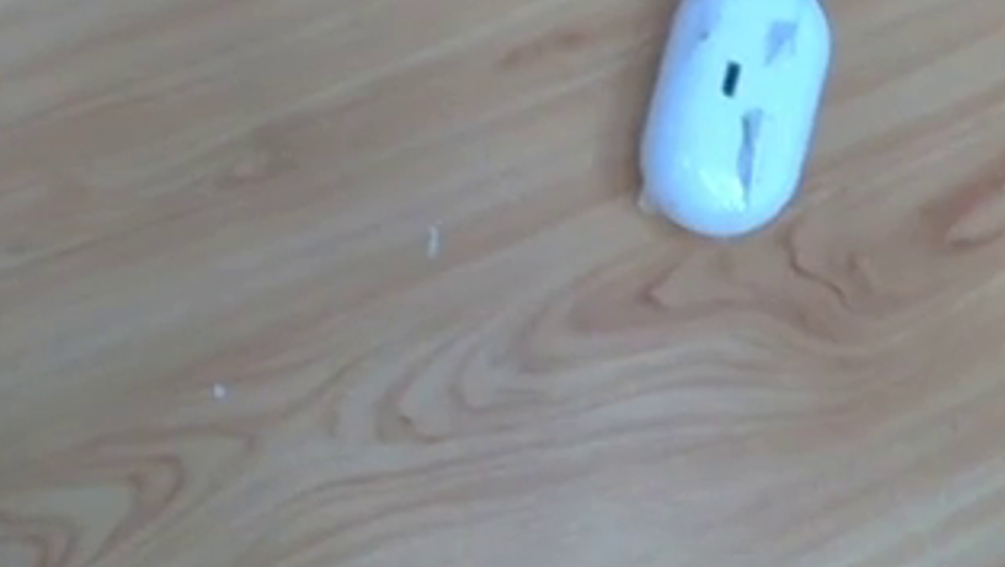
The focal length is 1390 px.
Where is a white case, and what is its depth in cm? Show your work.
Position in the image: (734, 97)
Edge pixels: (656, 81), (815, 121)
Size in the image = √((815 − 656)² + (121 − 81)²) = 164 px
Actual size ≈ 4.0 cm
Distance = focal length × actual size / size in the image = 1390 × 4.0 / 164 = 33.9 cm
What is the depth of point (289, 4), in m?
0.338
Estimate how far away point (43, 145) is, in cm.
32.8
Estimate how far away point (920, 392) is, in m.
0.361
